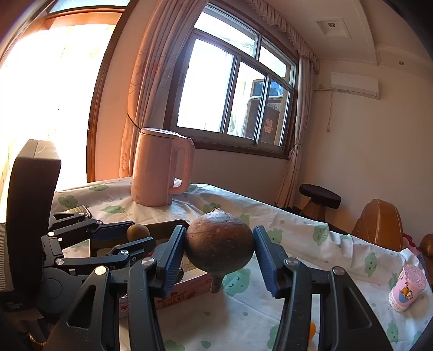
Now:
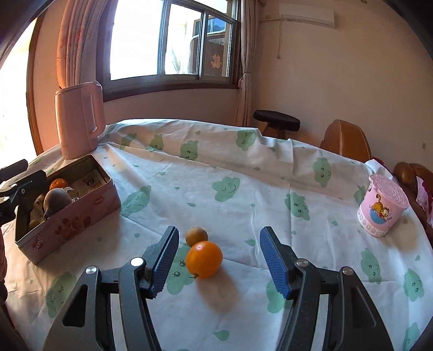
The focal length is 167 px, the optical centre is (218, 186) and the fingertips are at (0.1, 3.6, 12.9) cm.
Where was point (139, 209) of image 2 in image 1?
[242, 290]
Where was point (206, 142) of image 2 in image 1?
[289, 233]
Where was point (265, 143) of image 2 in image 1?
[334, 239]
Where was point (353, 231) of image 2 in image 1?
[385, 309]
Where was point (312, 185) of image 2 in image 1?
[362, 275]
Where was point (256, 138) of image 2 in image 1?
[328, 234]
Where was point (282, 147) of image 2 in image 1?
[345, 244]
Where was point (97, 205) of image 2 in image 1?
[207, 283]
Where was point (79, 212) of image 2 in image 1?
[189, 288]
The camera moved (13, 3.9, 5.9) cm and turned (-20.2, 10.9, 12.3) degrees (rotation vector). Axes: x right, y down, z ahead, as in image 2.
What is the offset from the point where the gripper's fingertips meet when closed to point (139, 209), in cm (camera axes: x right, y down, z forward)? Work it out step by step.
Match in image 1: (242, 290)
Lens distortion: too large to triangulate
Estimated depth ~ 21.9 cm
Right of the camera ~ -11.4 cm
Down from the camera ~ 3.5 cm
Offset = (right, down, depth) - fingertips = (-11.4, 3.5, 21.9) - (0.1, 3.6, 12.9) = (-11.5, -0.1, 9.0) cm
Between the fingers? no
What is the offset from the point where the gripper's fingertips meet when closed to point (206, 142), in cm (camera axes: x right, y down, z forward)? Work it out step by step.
Match in image 1: (289, 233)
Lens distortion: too large to triangulate
Estimated depth ~ 34.6 cm
Right of the camera ~ -2.6 cm
Down from the camera ~ -9.3 cm
Offset = (right, down, depth) - fingertips = (-2.6, -9.3, 34.6) - (0.1, 3.6, 12.9) = (-2.7, -12.9, 21.7) cm
Between the fingers? no
